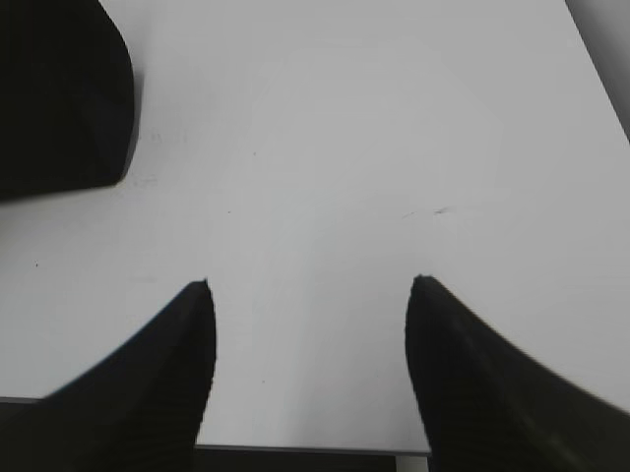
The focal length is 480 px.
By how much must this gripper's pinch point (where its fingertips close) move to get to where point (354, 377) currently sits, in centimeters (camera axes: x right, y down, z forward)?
(2.6, 7.9, 19.6)

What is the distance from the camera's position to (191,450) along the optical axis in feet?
0.332

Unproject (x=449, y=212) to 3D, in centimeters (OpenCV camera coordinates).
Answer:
(10.6, -0.4, 38.8)

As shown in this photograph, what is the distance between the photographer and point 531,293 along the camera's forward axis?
34.8 cm

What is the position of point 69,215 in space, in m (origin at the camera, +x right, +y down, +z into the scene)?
(-0.202, -0.002, 0.397)

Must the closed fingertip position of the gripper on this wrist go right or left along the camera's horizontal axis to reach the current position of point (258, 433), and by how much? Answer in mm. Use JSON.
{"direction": "left", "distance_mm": 35}

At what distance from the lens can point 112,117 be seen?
1.359 feet

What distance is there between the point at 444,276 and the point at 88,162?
0.293m

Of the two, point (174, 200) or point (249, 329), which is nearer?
point (249, 329)

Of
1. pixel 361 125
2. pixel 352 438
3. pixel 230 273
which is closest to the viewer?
pixel 352 438

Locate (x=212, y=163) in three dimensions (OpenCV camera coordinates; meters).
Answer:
(-0.092, -0.048, 0.424)

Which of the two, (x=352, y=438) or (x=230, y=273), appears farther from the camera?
(x=230, y=273)

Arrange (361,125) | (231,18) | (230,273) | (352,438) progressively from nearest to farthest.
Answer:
(352,438)
(230,273)
(361,125)
(231,18)

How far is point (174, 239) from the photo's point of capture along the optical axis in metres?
0.380

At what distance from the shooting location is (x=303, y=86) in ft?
1.571

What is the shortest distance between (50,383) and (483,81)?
17.49 inches

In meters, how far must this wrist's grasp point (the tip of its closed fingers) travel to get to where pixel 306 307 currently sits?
0.227

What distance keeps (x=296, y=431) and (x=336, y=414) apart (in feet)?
0.086

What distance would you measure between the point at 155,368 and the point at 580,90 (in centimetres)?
49.6

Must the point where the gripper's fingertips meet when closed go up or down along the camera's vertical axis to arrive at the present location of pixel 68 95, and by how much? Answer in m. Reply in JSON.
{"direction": "up", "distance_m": 0.114}

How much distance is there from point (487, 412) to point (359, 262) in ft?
0.954

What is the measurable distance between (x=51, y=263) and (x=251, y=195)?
0.526 ft

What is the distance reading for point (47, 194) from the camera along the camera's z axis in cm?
41.0

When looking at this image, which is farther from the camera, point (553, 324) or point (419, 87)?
point (419, 87)

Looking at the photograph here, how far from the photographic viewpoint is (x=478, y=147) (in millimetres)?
427

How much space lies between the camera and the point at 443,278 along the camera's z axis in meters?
0.356

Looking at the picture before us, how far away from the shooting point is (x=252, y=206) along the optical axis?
1.300 ft
